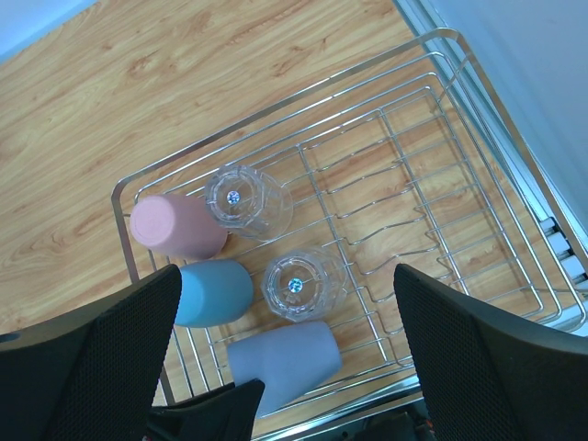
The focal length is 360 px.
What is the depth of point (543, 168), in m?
0.398
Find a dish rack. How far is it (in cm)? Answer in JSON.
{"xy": [441, 203], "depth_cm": 42.4}
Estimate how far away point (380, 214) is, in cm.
43.8
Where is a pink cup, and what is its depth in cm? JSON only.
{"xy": [175, 225], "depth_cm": 34.9}
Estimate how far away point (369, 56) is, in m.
0.468
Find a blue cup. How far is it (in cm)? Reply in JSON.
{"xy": [213, 292], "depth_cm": 34.6}
